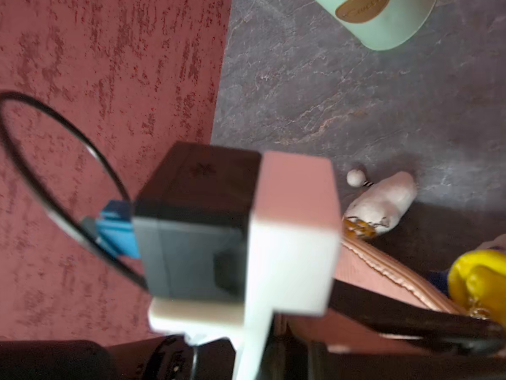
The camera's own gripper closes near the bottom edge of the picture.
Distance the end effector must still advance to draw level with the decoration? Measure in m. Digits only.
0.219

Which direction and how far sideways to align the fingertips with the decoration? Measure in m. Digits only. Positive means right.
0.100

